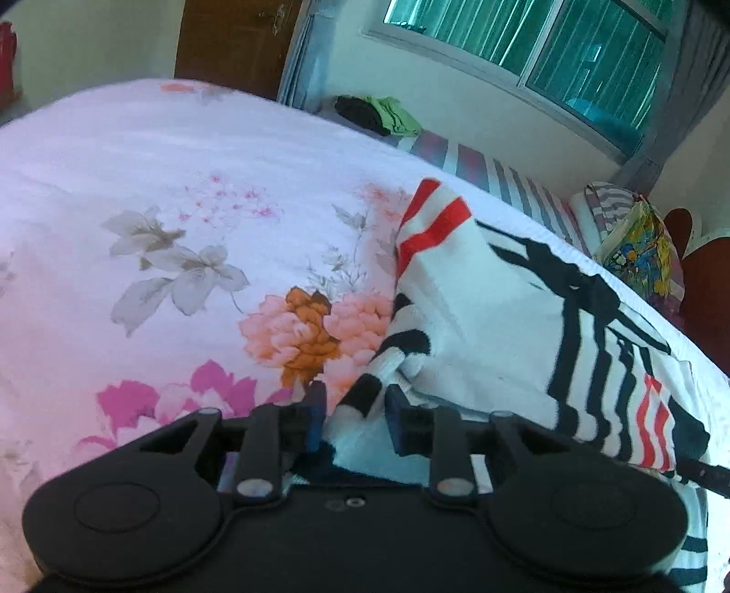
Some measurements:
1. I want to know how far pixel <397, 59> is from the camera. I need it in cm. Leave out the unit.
140.8
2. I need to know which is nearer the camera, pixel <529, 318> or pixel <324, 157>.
pixel <529, 318>
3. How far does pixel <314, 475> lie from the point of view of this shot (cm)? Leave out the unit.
12.6
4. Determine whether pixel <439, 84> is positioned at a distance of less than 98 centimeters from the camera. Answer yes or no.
no
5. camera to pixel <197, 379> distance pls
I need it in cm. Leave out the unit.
14.7
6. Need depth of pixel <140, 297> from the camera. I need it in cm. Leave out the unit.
16.4
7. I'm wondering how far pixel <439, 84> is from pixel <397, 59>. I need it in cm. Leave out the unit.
25.9
